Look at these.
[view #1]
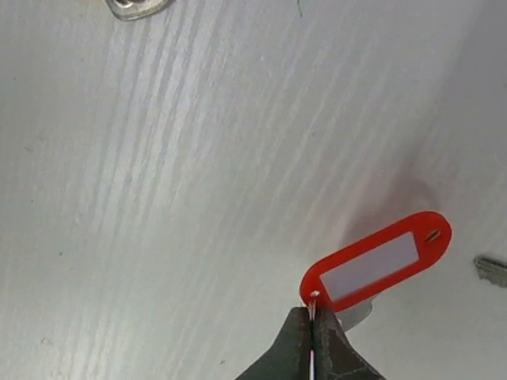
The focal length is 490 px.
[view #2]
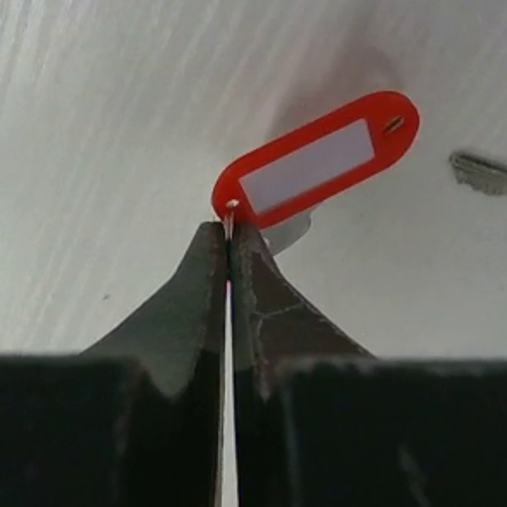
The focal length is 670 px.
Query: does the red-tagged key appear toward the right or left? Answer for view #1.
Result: Right
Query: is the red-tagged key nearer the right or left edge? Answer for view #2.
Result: Right
